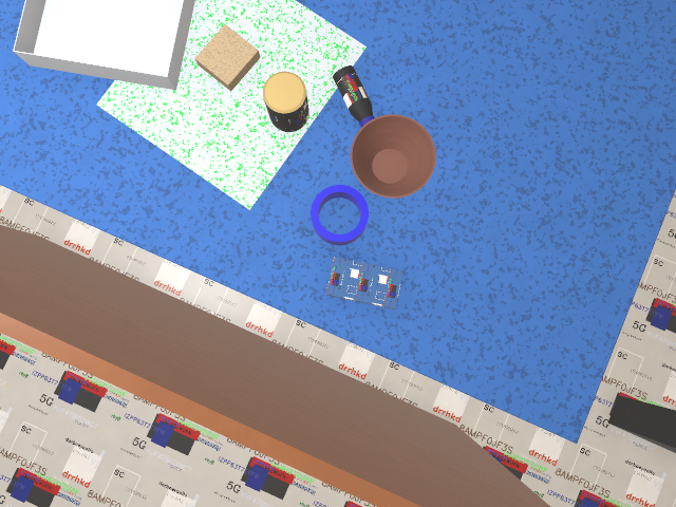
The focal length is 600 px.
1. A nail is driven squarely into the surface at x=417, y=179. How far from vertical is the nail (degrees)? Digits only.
60
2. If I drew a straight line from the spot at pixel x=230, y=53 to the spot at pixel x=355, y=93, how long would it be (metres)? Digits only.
0.243
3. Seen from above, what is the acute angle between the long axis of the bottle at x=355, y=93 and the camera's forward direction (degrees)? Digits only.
26
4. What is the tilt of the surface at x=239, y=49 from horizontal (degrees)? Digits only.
0
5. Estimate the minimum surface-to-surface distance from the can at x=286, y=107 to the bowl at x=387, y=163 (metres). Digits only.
0.101
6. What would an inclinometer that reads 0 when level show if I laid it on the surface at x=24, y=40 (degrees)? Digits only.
90
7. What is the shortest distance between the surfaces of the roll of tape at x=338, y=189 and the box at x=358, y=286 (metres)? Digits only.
0.024
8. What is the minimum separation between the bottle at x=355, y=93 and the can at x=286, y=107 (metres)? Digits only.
0.063
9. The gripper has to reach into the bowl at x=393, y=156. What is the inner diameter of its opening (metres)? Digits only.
0.143
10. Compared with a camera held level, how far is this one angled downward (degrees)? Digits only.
83
